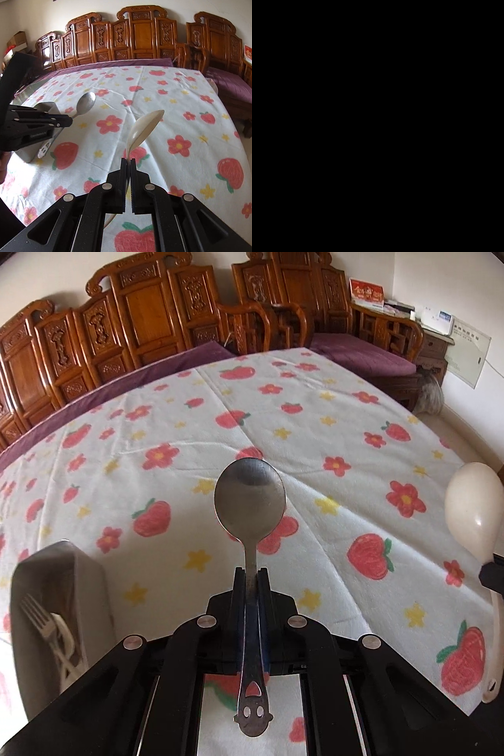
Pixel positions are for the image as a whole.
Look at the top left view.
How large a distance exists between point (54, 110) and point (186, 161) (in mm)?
383

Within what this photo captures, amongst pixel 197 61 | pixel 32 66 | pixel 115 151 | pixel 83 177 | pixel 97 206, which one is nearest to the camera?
pixel 97 206

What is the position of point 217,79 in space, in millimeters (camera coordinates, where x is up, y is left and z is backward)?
(345, -653, -658)

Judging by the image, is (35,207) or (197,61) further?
(197,61)

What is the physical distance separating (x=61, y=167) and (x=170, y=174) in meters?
0.230

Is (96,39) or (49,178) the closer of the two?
(49,178)

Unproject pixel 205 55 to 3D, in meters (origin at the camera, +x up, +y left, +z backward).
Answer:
(0.432, -0.476, -0.540)

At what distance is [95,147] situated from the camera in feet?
0.881

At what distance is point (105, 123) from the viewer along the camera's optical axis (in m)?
0.325

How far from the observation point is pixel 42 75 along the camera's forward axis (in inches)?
57.15

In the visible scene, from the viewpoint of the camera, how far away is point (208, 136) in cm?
25.0

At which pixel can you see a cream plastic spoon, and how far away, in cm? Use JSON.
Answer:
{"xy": [143, 127], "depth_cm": 12.6}

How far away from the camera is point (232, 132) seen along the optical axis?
24.4cm

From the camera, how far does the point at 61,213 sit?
4.8 centimetres

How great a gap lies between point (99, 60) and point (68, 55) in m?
0.477

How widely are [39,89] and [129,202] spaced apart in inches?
34.41

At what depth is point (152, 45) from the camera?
104.5 cm

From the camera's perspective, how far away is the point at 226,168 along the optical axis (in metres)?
0.184
